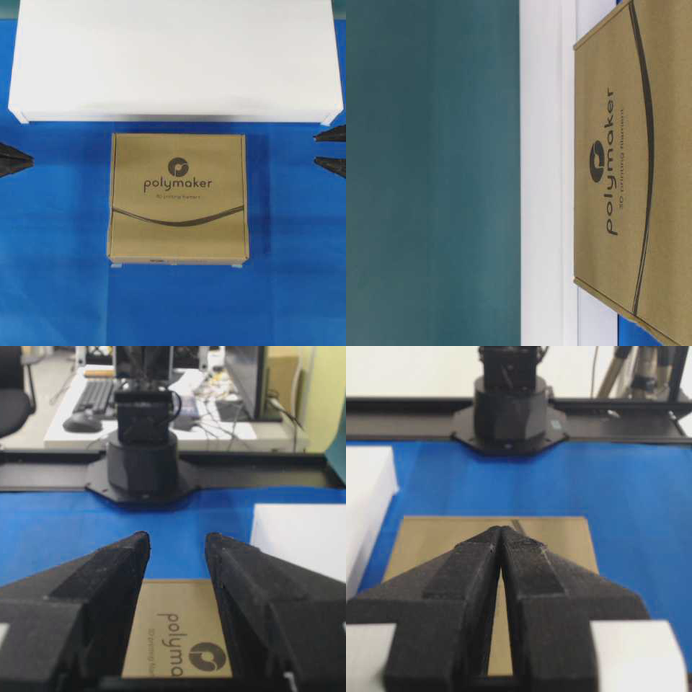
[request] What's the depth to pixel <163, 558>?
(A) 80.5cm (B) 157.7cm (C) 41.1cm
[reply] C
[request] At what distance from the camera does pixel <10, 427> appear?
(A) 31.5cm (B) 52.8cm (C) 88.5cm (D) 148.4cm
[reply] D
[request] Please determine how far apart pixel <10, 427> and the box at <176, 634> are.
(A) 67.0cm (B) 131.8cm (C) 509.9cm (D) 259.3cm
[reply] B
